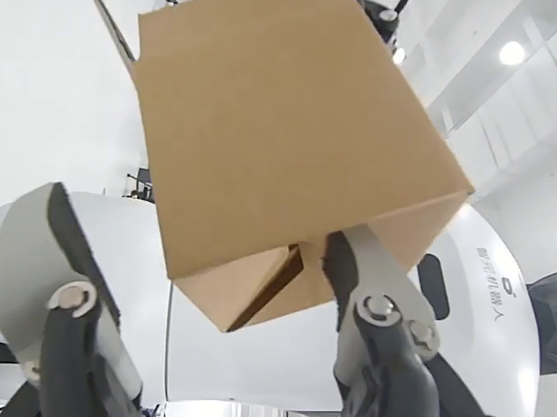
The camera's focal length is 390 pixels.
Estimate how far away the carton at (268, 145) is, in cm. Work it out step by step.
Real span ~ 8.4 cm
Opposite edges: (153, 183), (417, 97)
Apparent span = sqrt((417 - 153)**2 + (183 - 97)**2) = 278 px
Depth = focal length * real span / apparent span = 390 * 8.4 / 278 = 11.8 cm
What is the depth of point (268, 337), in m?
0.386
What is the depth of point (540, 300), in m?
0.518
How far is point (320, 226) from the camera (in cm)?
10.5
